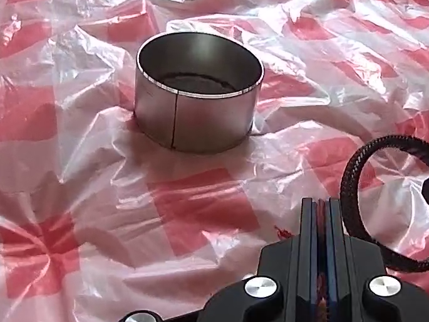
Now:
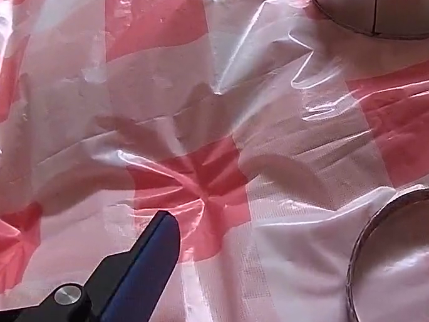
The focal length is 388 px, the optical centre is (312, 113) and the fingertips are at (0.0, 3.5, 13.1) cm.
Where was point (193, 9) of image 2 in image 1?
[47, 113]
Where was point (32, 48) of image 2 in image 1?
out of view
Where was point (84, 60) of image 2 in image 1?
out of view
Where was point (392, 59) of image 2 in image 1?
[182, 169]
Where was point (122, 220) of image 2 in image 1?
out of view
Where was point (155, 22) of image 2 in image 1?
[20, 119]
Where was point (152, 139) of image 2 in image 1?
[15, 208]
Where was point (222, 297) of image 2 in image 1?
[62, 319]
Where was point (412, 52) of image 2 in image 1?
[197, 164]
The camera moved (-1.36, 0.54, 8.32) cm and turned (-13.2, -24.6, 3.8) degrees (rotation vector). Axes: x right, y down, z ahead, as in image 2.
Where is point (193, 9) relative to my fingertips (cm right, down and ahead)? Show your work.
Match in image 1: (47, 113)
Lens distortion: too large to triangulate
Estimated depth ≈ 19.5 cm
Right of the camera ≈ -6.4 cm
Down from the camera ≈ -5.5 cm
Offset = (right, down, depth) − fingertips = (-6.4, -5.5, 19.5) − (0.0, 3.5, 13.1) = (-6.4, -9.0, 6.4) cm
Is that point where the fingertips would close? no
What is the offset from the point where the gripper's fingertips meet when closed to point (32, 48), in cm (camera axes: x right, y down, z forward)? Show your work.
Match in image 1: out of view, so can't triangulate
Estimated depth ≈ 18.1 cm
Right of the camera ≈ -16.4 cm
Down from the camera ≈ -3.8 cm
Offset = (right, down, depth) − fingertips = (-16.4, -3.8, 18.1) − (0.0, 3.5, 13.1) = (-16.4, -7.3, 5.0) cm
Is that point where the fingertips would close? no
